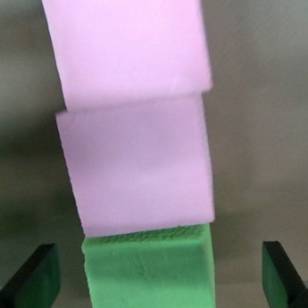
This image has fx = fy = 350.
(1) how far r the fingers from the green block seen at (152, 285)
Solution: 20 mm
